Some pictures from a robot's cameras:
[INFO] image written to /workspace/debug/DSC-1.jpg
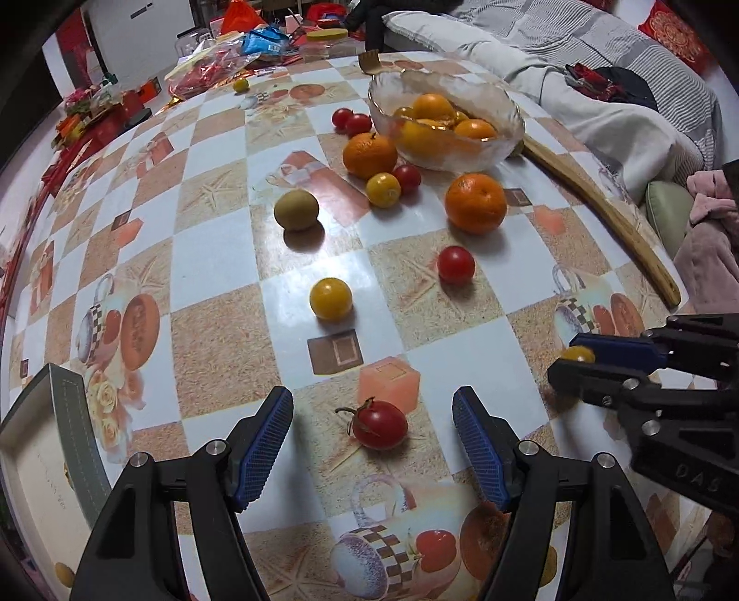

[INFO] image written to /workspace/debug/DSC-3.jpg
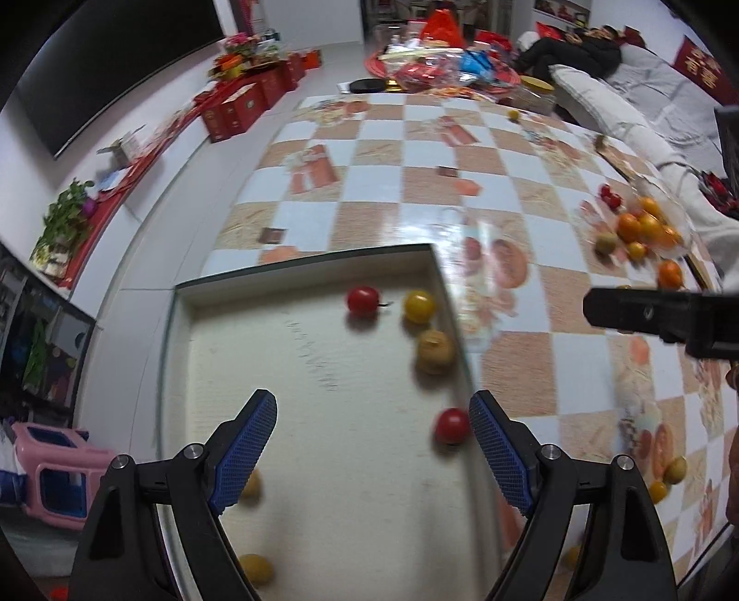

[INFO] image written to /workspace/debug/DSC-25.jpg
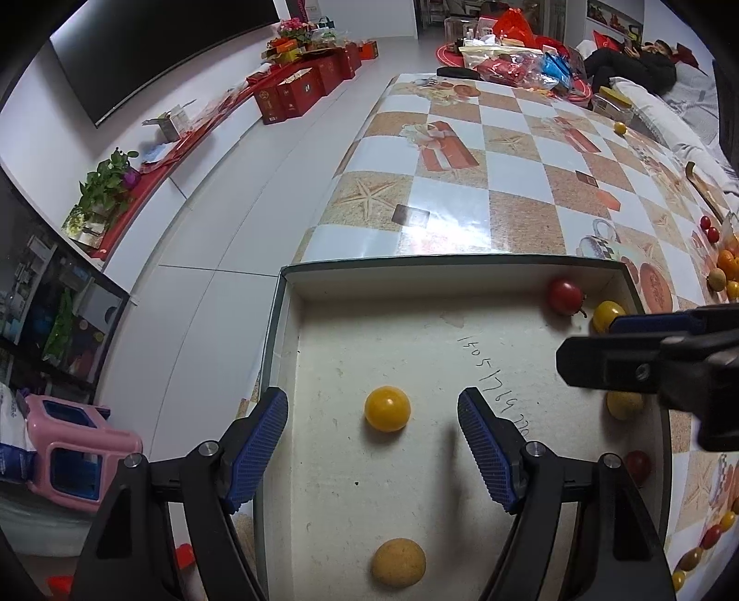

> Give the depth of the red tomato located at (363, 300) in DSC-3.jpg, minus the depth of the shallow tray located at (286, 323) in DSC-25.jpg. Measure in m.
0.053 meters.
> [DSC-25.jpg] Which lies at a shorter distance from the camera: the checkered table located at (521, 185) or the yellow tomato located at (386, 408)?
The yellow tomato.
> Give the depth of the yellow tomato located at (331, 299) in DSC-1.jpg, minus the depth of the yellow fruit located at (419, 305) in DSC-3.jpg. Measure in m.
-0.061 meters.
